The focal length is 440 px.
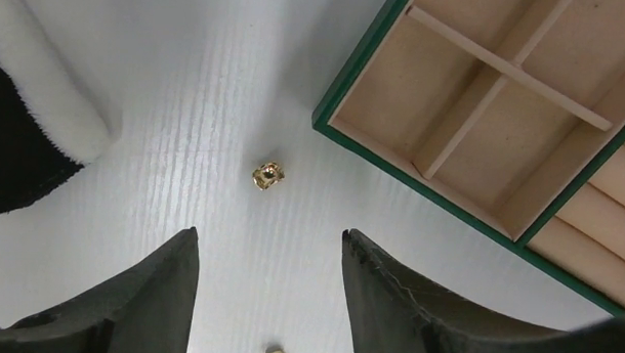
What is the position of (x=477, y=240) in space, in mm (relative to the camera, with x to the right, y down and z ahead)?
(69, 27, 193)

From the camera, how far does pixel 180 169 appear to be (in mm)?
182

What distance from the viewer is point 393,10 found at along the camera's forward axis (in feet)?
0.462

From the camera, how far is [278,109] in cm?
17.4

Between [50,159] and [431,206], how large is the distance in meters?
0.154

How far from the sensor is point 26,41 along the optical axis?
0.509ft

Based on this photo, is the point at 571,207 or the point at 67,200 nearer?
the point at 571,207

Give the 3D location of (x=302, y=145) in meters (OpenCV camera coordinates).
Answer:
(-0.004, -0.012, 0.179)

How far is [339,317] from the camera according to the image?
207mm

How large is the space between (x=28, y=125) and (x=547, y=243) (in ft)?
0.655

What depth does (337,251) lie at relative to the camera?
19.5 centimetres

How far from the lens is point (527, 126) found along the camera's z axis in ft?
0.562

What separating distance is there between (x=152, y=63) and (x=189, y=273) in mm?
88

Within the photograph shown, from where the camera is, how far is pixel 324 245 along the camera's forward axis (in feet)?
0.635

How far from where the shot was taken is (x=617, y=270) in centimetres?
17.4

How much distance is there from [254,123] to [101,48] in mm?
65

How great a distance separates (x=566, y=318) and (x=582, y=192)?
7.4 centimetres

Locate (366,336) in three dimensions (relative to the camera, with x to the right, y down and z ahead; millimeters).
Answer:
(13, 39, 107)

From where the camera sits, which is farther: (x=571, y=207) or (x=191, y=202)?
(x=191, y=202)

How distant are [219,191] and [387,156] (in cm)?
7.1
